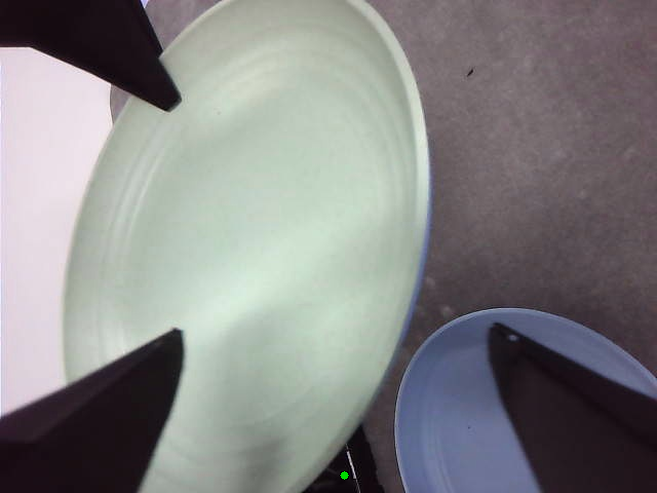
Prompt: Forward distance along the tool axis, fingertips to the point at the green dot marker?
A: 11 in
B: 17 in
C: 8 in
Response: C

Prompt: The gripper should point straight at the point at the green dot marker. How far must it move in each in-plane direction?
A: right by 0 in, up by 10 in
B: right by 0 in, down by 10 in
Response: B

